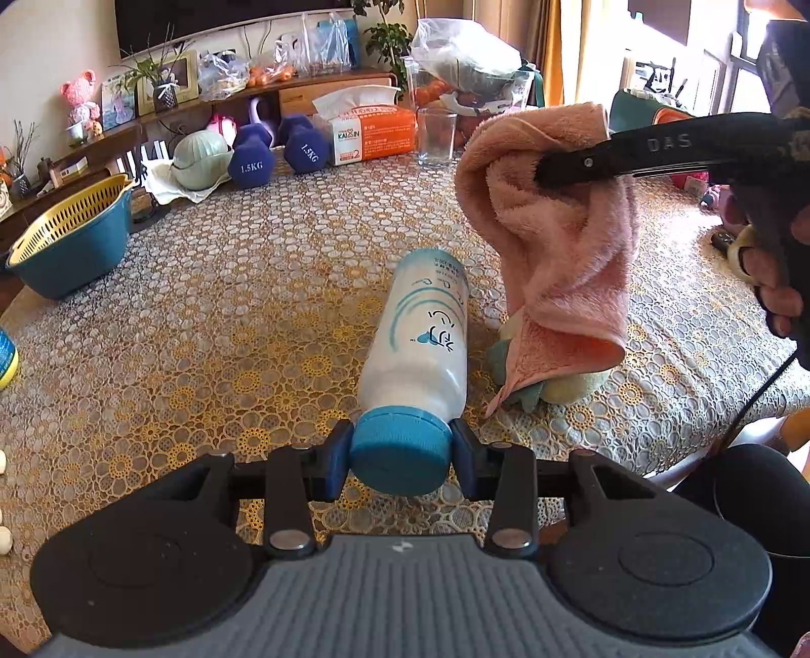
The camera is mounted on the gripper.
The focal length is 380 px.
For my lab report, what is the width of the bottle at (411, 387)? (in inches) 1.6 in wide.
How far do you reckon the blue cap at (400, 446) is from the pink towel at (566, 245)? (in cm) 13.3 cm or so.
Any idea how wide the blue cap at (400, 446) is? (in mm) About 32 mm, judging by the image.
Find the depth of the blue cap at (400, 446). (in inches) About 4.6 in from the camera.
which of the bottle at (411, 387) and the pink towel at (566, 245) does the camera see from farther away The pink towel is farther.
